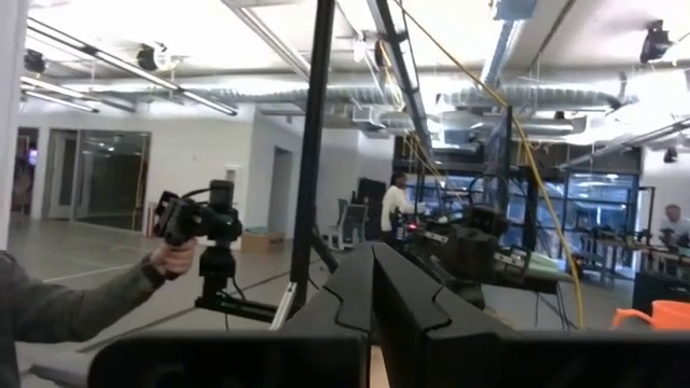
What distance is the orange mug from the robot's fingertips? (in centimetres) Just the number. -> 42
